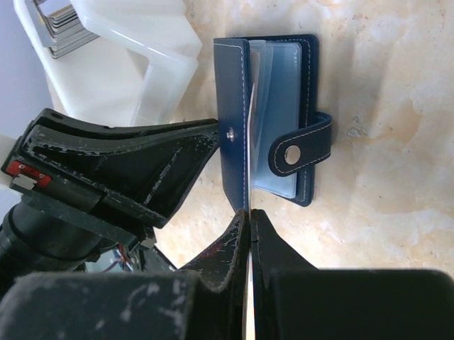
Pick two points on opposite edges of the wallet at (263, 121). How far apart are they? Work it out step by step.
Actual span ≈ 6.5 cm
Endpoints: (219, 125), (330, 117)
Span in the image = √((330 - 219)² + (125 - 117)²) = 111 px
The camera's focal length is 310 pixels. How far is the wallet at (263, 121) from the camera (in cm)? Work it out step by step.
Depth = focal length × actual span / span in the image = 310 × 6.5 / 111 = 18.2 cm
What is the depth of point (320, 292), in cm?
3.2
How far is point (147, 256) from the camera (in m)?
0.460
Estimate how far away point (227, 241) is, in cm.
10.0
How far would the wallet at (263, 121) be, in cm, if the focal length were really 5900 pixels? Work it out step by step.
Depth = focal length × actual span / span in the image = 5900 × 6.5 / 111 = 345.5 cm
